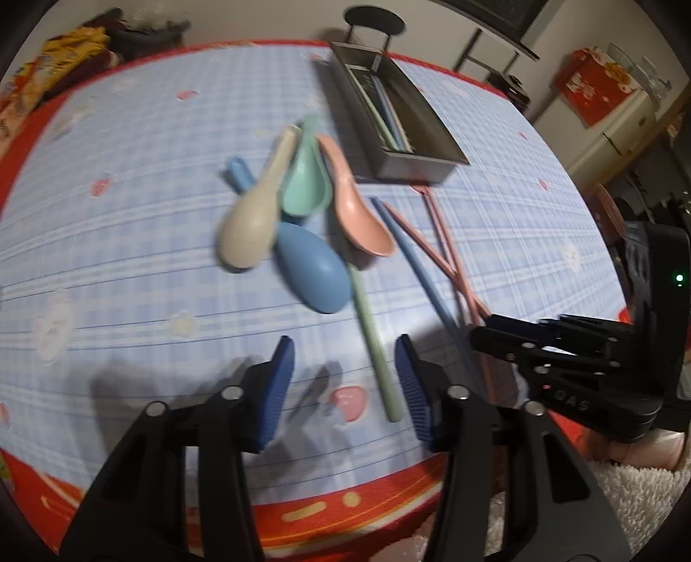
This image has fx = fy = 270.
How far away from the viewer does the green chopstick @ (x=372, y=329) sit, in centimetres? Leave out the unit.
=> 17.9
How far away from the viewer does pixel (x=264, y=164) sit, in centimetres? Leave out the unit.
=> 21.5
How far away from the viewer does pixel (x=194, y=475) sit, in centimetres? Leave out the unit.
=> 11.4
